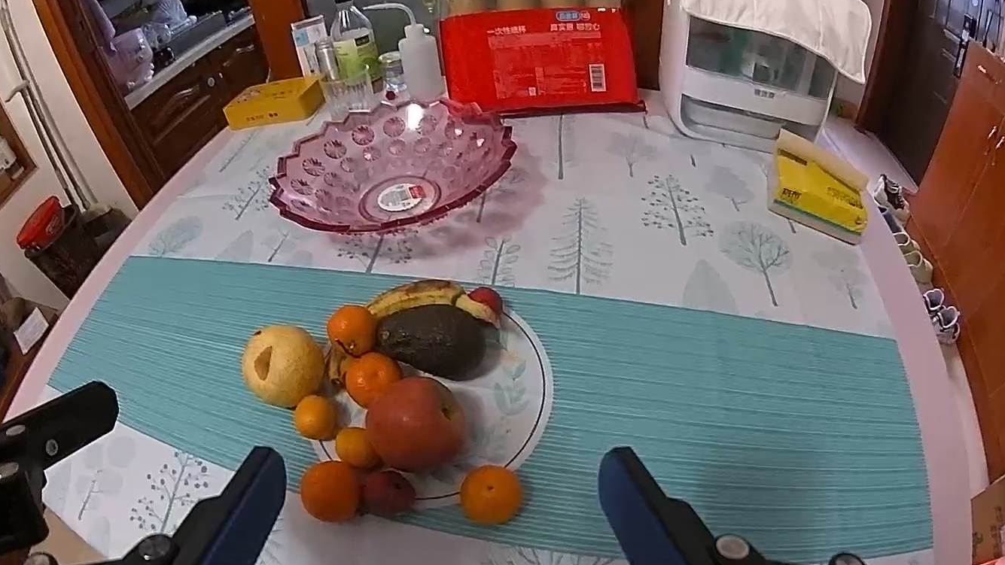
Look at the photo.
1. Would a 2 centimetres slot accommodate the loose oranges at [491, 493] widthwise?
no
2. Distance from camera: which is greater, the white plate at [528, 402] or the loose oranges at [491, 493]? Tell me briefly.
It's the white plate.
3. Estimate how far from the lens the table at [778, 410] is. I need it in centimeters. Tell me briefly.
It's 30.7 centimetres away.
